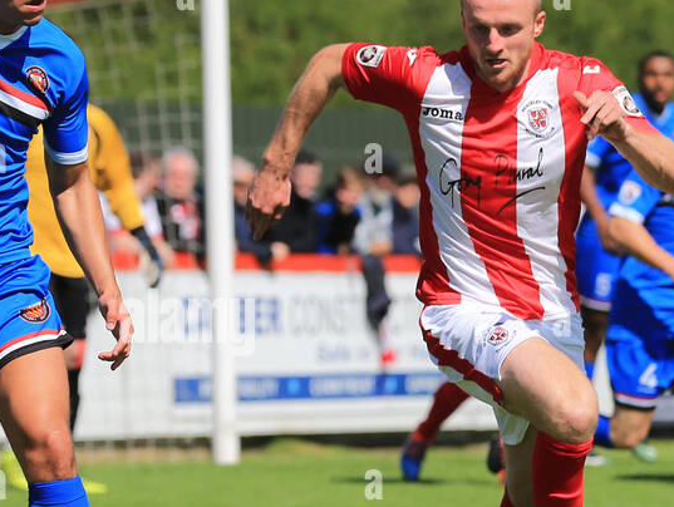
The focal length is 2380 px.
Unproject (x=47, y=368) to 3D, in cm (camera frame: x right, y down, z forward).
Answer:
(-83, 33, 675)

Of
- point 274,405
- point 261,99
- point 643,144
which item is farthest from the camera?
point 261,99

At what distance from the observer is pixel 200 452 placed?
1913cm

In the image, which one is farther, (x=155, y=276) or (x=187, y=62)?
(x=187, y=62)

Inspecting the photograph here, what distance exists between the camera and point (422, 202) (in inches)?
297

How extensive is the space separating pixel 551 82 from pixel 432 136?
39 cm

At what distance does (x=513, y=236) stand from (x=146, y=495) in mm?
8511

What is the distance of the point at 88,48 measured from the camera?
2178cm

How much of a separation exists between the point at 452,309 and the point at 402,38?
39220 millimetres

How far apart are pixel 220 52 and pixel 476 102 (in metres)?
11.8

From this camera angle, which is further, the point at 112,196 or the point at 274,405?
the point at 274,405

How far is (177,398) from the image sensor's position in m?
18.9

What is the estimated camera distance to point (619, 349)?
12.3m

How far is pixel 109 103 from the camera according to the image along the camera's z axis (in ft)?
71.7

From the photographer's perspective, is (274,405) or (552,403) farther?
(274,405)

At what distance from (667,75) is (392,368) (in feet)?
22.0

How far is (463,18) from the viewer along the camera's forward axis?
288 inches

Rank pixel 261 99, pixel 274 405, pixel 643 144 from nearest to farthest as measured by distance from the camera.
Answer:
pixel 643 144 → pixel 274 405 → pixel 261 99

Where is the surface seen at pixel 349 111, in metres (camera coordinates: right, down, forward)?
(0.17, -1.94, 32.79)

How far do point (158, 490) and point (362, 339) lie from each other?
4.46 metres

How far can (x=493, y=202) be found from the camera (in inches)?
288

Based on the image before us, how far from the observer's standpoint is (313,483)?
16367 mm

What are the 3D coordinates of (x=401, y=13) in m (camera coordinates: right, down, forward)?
(1.27, -4.81, 48.25)
